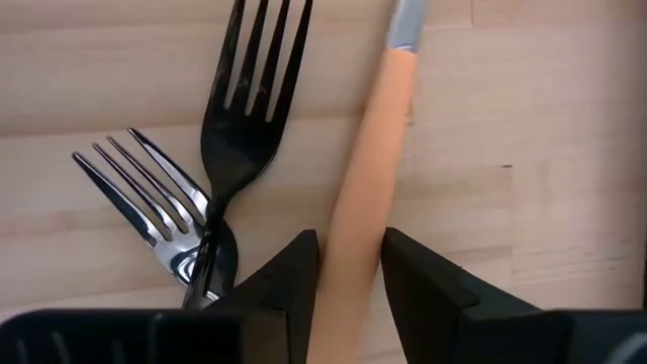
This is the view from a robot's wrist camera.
the silver fork at (180, 250) camera distance - 4.0 in
jaw tip to the black fork at (243, 112) distance - 2.1 in
the pale tan fork handle at (369, 152) distance from viewpoint - 3.8 in
fingertip line-up move for the pale tan fork handle at (369, 152) - 0.1 in to the right, then 1.2 in up
the silver fork at (180, 250) offset from gripper (L/R) - 2.1 in to the left
